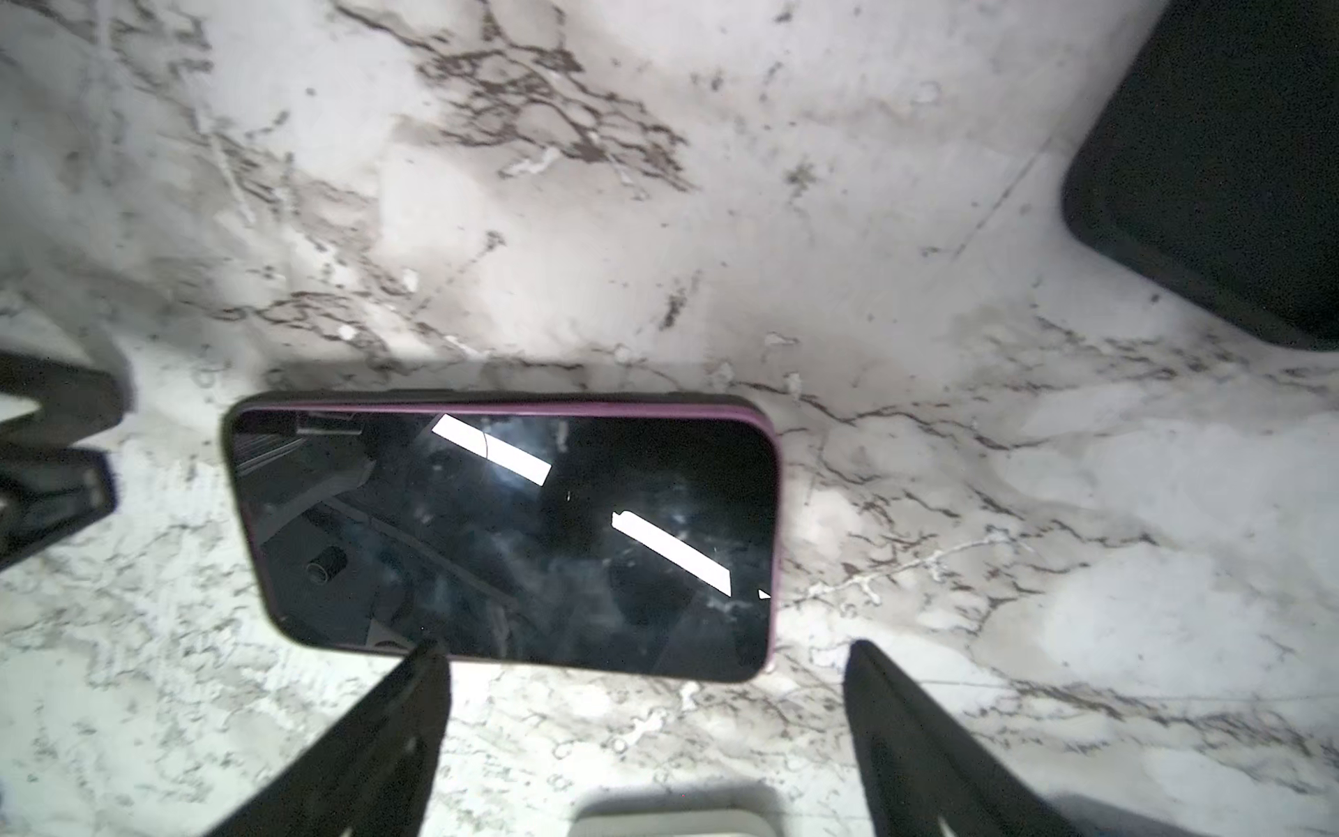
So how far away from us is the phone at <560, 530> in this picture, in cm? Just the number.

12.5

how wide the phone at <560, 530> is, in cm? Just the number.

7.6

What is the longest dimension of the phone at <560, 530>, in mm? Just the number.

147

